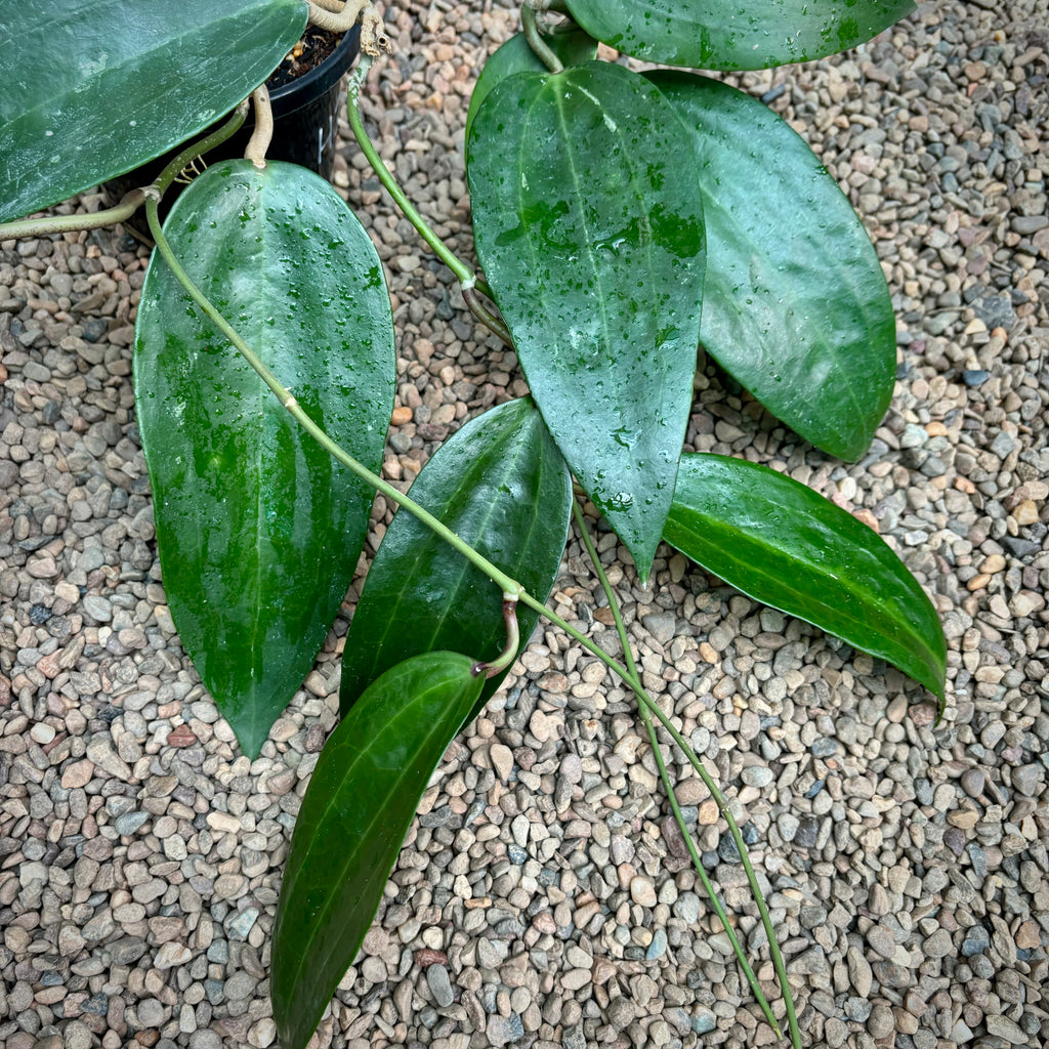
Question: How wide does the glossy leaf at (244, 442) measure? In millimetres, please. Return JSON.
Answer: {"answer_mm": 89}

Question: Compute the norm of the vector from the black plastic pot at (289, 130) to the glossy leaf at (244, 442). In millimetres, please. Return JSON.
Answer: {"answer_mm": 142}

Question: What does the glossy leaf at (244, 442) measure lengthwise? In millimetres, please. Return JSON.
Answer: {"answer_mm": 214}

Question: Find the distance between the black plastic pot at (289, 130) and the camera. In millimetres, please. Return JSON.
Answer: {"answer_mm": 582}

